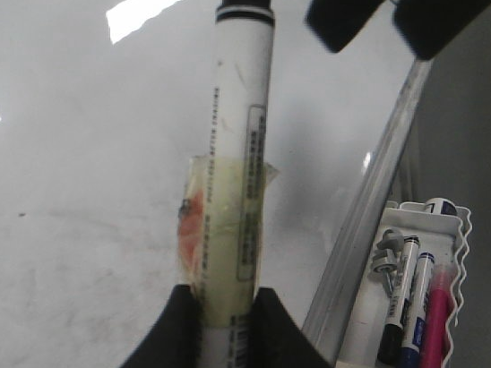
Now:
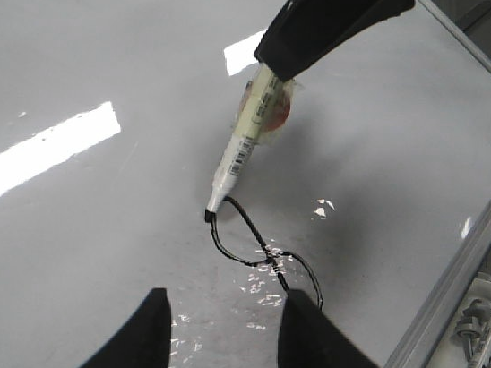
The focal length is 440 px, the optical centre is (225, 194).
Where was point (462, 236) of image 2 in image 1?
[365, 164]
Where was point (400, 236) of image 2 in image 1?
[295, 176]
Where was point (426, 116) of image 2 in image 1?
[307, 33]
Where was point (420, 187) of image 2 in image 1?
[312, 115]
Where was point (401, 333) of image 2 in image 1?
[312, 295]
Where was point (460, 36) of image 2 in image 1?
out of view
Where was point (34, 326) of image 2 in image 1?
out of view
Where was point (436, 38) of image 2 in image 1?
out of view
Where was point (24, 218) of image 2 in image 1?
out of view
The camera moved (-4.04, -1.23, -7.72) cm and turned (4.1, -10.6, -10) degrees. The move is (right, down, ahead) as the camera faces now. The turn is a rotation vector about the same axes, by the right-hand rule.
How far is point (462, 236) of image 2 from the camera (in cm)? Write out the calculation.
Match in image 1: (365, 164)
Lens distortion: small
Corrected for the turn = (365, 164) rotated by (-4.1, 10.6, 10) degrees = (462, 229)
Parallax in y = 229 - 236 = -7 px, too small to triangulate
Depth: about 37.0 cm
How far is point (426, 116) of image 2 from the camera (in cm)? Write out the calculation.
Match in image 1: (307, 33)
Lens distortion: small
Corrected for the turn = (307, 33) rotated by (-4.1, 10.6, 10) degrees = (418, 84)
Parallax in y = 84 - 116 = -32 px
Pixels from centre = 84 - 194 = -110 px
Depth = (focal length * move down - pixels from centre * move ahead) / parallax = (440 * (-1.23) - (-110) * (-7.72)) / (-32) = (-541.2 - 849.2) / (-32) = -1390.4 / (-32) = 43.5 cm
